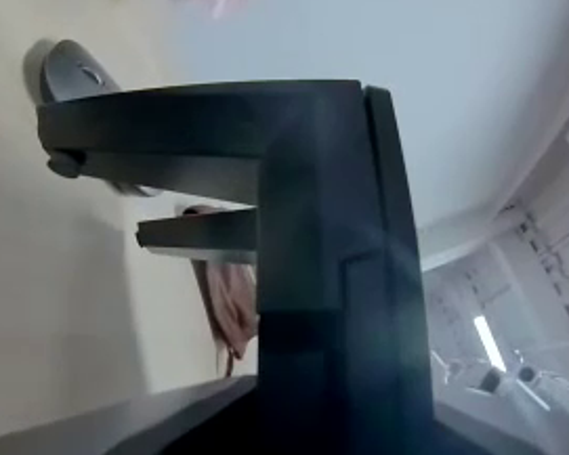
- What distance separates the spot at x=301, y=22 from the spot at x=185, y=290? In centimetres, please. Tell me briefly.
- As the crow flies, the spot at x=301, y=22 to the spot at x=185, y=290 is 94.5 centimetres.
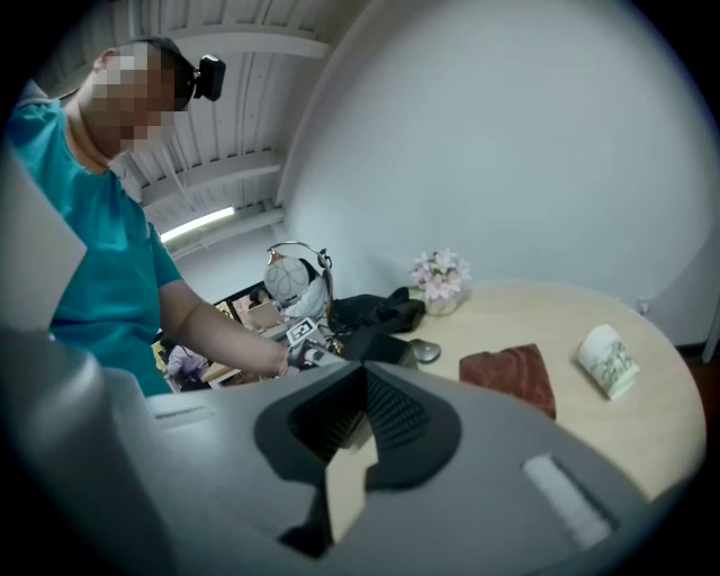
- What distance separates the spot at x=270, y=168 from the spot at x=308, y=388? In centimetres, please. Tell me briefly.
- As the crow flies, the spot at x=270, y=168 to the spot at x=308, y=388 is 272.4 centimetres.
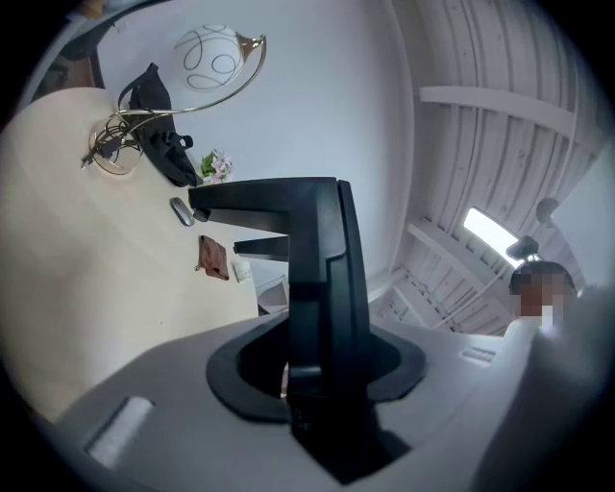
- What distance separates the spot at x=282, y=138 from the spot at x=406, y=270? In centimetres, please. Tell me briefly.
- As the crow flies, the spot at x=282, y=138 to the spot at x=406, y=270 is 319.1 centimetres.
